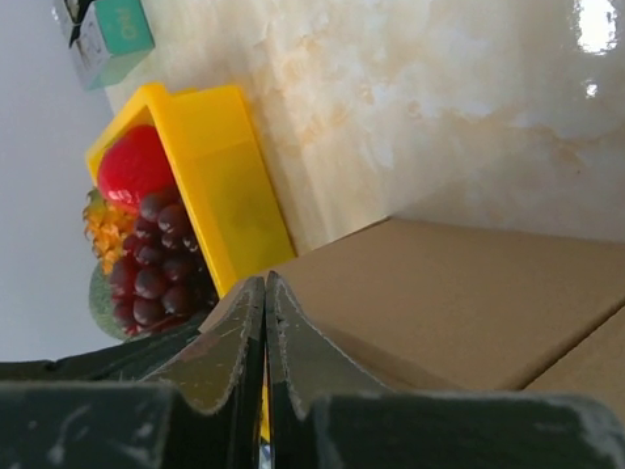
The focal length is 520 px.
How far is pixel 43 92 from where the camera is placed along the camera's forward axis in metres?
0.66

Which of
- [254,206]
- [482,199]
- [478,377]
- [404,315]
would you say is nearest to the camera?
[478,377]

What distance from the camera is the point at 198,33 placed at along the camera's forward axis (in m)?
0.35

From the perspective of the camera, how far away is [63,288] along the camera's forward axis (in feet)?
2.37

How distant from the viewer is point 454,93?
186 millimetres

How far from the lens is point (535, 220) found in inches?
7.07

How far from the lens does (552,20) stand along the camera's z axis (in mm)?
147

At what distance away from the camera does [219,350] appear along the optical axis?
90 mm

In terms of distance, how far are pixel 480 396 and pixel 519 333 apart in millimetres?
102

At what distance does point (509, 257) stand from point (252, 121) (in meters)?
0.21

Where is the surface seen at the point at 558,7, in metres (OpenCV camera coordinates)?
(0.069, -0.064, 0.144)

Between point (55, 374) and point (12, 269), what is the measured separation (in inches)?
22.40

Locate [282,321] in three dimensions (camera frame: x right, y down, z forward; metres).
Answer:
(-0.006, 0.018, 0.105)

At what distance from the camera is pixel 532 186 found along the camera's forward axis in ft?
0.57

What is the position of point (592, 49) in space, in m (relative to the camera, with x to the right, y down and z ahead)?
(0.076, -0.051, 0.142)

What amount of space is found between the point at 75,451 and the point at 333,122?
0.776ft

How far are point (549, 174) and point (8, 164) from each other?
2.264ft

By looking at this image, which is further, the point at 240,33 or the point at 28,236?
the point at 28,236

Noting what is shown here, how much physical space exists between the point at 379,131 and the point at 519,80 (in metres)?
0.07

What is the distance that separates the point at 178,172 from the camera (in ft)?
0.96

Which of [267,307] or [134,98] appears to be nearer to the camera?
[267,307]

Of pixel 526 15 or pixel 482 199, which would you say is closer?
pixel 526 15

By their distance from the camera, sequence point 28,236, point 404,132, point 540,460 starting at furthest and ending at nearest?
point 28,236
point 404,132
point 540,460
